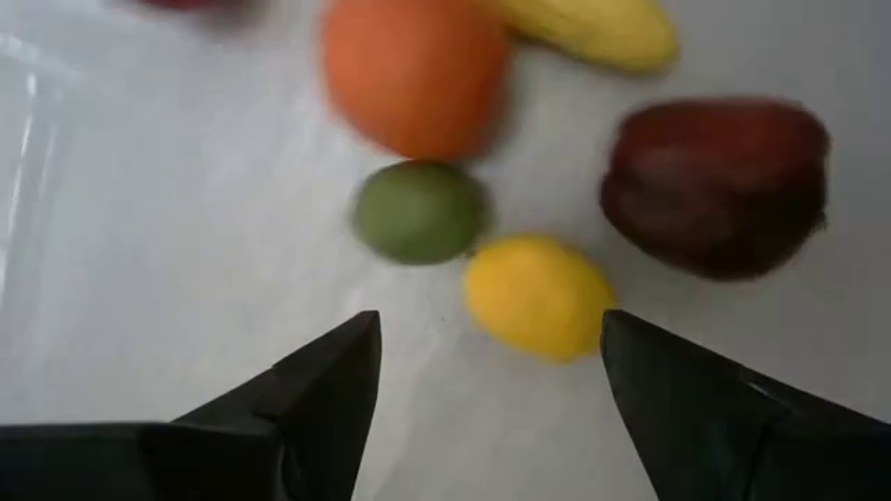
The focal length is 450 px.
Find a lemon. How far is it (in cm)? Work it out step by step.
Location: (539, 299)
Edge pixels: (516, 348), (558, 242)
Size in the image = √((558 − 516)² + (348 − 242)²) = 114 px
True size ≈ 4.5 cm
Depth = focal length × true size / size in the image = 450 × 4.5 / 114 = 17.8 cm
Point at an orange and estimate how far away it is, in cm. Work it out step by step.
Location: (415, 53)
Edge pixels: (326, 80), (503, 80)
Size in the image = 503 − 326 = 177 px
True size ≈ 6.3 cm
Depth = focal length × true size / size in the image = 450 × 6.3 / 177 = 16.0 cm
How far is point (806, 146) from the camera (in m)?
0.14
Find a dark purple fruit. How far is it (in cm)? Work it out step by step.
Location: (713, 188)
Edge pixels: (708, 275), (719, 99)
Size in the image = √((719 − 708)² + (275 − 99)²) = 176 px
True size ≈ 6.0 cm
Depth = focal length × true size / size in the image = 450 × 6.0 / 176 = 15.3 cm
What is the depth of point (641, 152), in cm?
15.8
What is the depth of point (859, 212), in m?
0.19
